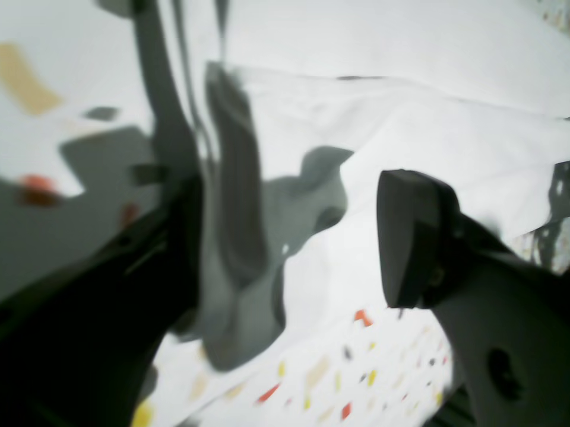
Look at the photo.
Q1. Which is the more distant of point (325,254) and point (141,141)?
A1. point (325,254)

Q2. Range to point (17,170)? Answer in cm. No need to be exact. Just the number.
A2. 9

Q3. How far off is point (359,241) from whoever took this picture? Answer in cm. No need to be exact. Just the number.
A3. 17

Q4. Report the depth value at point (258,341). Answer in cm. No need to be exact. Just the number.
A4. 15

Q5. Distance between point (325,254) and point (258,341) please
Answer in cm. No need to be exact. Just the number.
A5. 5

Q6. Measure how far point (54,167) and point (359,241) are from each other. Answer in cm. No need to be exact. Just the number.
A6. 13

Q7. Estimate depth: point (54,167). Answer in cm. No need to be exact. Just the number.
A7. 10

Q8. I want to know how far point (17,170) is from point (141,141). Answer in cm. No need to be exact. Just the number.
A8. 3

